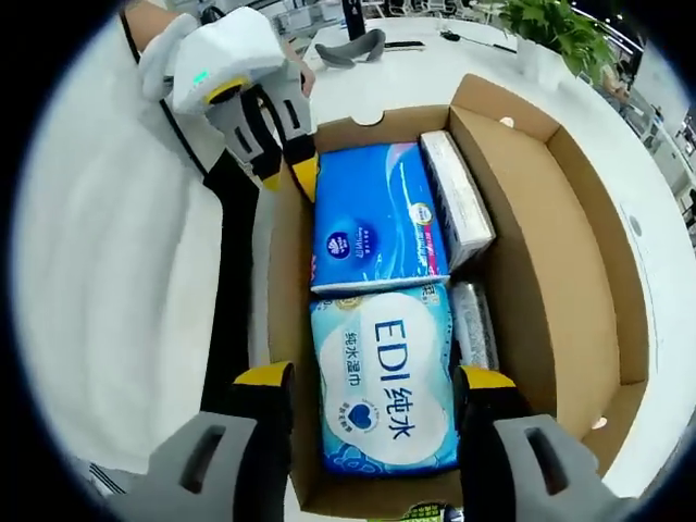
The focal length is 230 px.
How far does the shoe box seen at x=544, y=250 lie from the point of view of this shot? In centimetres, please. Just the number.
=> 11.0
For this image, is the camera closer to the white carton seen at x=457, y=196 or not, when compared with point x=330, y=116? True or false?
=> True.
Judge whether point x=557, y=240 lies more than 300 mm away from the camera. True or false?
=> False.
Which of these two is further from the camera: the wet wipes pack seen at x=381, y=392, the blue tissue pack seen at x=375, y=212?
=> blue tissue pack
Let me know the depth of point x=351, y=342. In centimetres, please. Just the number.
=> 13.2
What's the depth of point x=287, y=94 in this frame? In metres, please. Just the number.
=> 0.129
